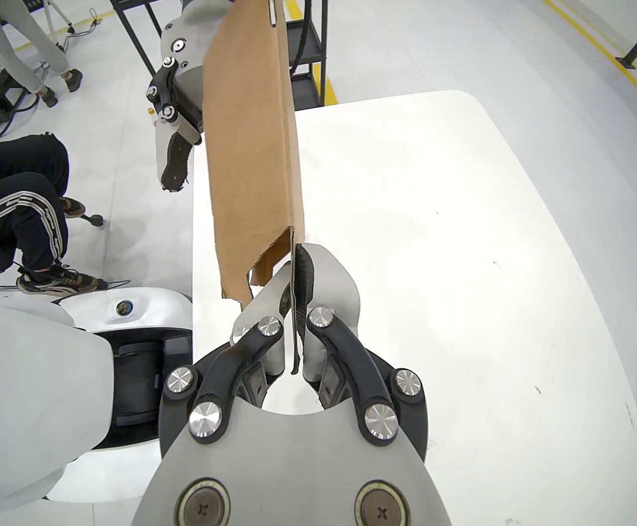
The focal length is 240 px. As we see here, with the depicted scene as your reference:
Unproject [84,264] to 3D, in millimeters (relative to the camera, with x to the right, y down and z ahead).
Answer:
(-1076, 4, 1208)

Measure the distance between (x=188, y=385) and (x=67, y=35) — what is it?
3.82 metres

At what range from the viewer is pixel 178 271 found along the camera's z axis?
1.13 meters

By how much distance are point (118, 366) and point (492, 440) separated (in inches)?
34.90

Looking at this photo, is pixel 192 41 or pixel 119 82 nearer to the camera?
pixel 192 41

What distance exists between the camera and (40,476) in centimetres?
21.3

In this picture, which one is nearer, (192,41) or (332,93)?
(192,41)

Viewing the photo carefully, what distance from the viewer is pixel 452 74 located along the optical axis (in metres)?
1.44

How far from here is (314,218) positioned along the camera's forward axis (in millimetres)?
398

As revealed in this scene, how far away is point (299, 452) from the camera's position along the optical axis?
0.06 m

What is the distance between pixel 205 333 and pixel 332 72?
6.025ft

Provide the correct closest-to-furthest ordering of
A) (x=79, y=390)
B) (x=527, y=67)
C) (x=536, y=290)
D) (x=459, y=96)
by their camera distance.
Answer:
(x=79, y=390), (x=536, y=290), (x=459, y=96), (x=527, y=67)

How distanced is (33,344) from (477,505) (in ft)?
1.72

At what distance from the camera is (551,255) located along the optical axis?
1.113ft

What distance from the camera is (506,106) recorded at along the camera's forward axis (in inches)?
52.23

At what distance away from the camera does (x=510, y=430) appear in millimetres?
273

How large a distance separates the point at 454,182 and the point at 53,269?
122.9cm

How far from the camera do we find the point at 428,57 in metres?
1.51

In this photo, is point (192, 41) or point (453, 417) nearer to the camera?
point (192, 41)

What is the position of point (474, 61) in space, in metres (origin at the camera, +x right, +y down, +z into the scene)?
(1.229, -1.397, 1.475)

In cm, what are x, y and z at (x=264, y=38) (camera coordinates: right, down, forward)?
(-1.6, -11.0, 11.1)

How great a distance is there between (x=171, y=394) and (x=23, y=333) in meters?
0.29

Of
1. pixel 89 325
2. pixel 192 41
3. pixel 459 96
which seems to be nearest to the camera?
pixel 192 41
